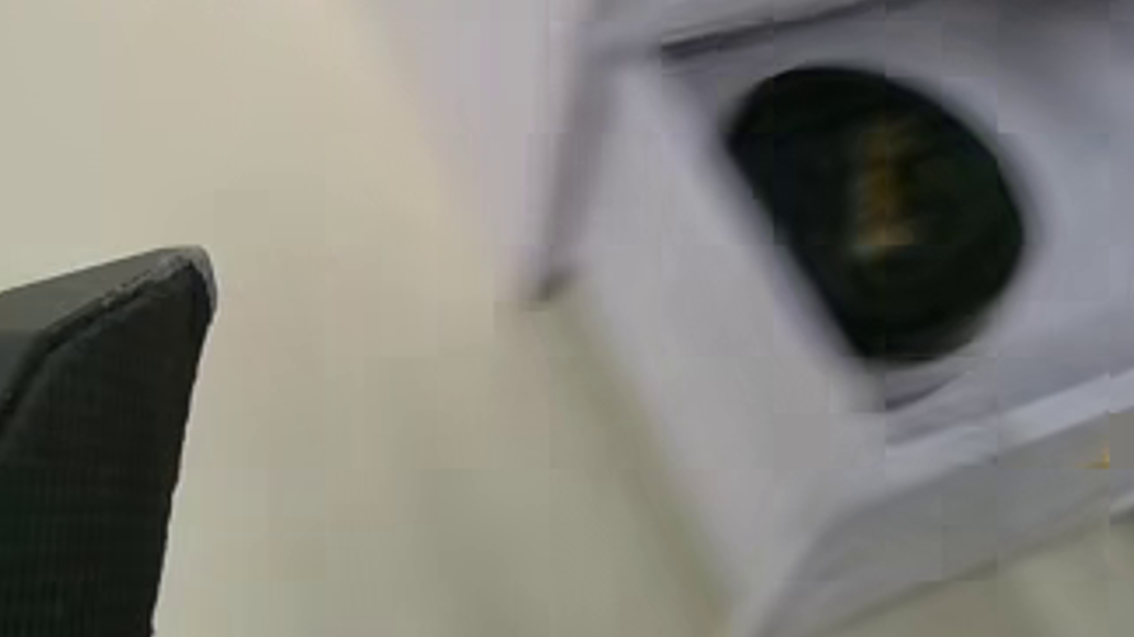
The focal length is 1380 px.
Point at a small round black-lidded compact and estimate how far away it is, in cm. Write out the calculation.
Location: (887, 197)
Edges: (802, 69), (975, 328)
Size in pixels = sqrt((975 - 802)**2 + (328 - 69)**2) = 311 px
Real size ~ 4.9 cm
Depth = focal length * real size / size in pixels = 1380 * 4.9 / 311 = 21.7 cm
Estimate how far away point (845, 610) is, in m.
0.218
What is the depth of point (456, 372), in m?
0.240
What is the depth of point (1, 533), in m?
0.067
